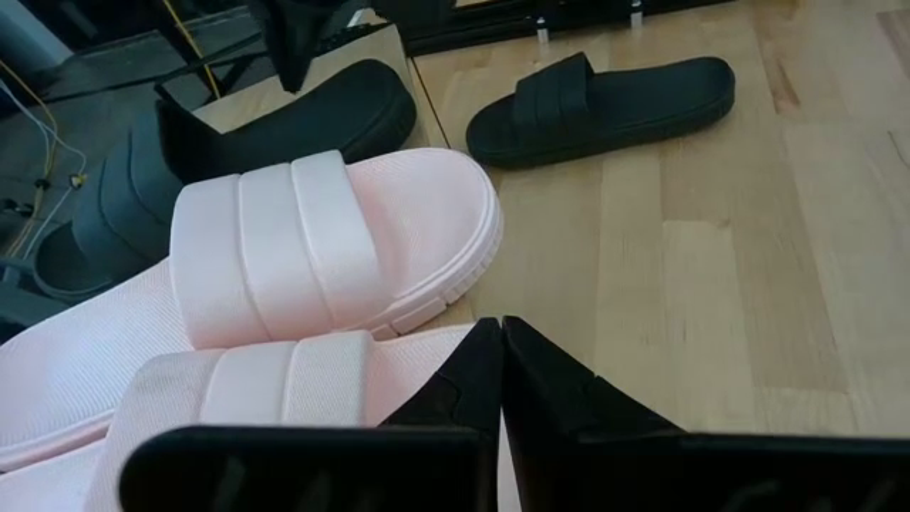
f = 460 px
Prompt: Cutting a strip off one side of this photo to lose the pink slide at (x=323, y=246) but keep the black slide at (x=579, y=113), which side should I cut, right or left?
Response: Left

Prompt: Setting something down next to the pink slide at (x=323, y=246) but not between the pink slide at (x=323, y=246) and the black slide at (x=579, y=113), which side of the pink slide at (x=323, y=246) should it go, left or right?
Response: Left

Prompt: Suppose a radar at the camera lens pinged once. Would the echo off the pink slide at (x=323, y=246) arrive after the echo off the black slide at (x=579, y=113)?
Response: No

